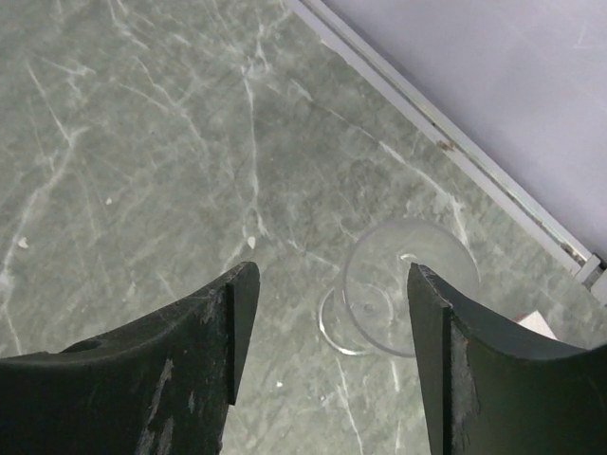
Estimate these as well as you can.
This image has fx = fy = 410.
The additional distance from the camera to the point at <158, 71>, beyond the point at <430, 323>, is 31.8 cm.
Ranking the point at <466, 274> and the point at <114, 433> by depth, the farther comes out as the point at <466, 274>.
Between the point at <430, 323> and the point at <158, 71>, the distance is 40.5 cm.
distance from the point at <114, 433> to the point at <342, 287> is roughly 30.3 cm
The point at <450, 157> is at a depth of 38.9 cm.
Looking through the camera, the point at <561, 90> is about 30.1 cm away.
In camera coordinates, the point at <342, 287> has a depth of 35.9 cm.
